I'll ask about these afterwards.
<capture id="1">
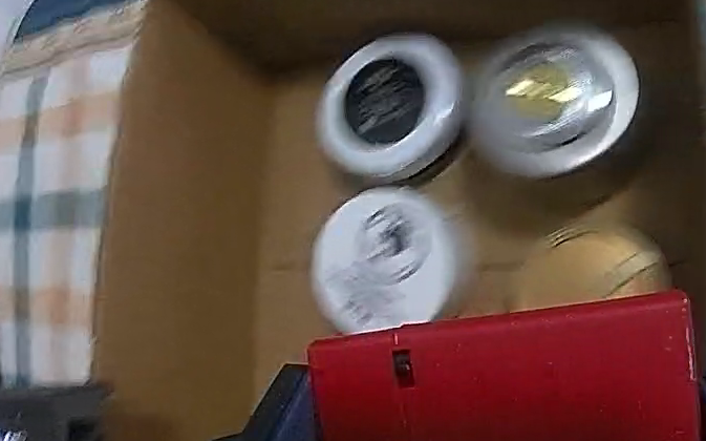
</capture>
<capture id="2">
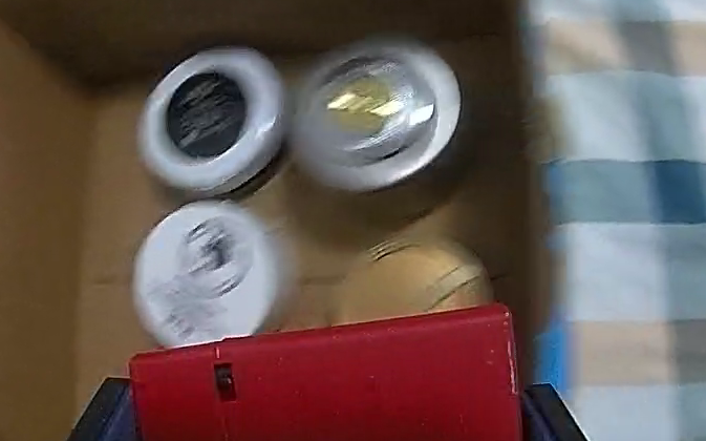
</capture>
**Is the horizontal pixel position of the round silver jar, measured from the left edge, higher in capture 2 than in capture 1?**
no

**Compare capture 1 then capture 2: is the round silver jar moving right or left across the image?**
left

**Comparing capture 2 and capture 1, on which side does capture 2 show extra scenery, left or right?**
right

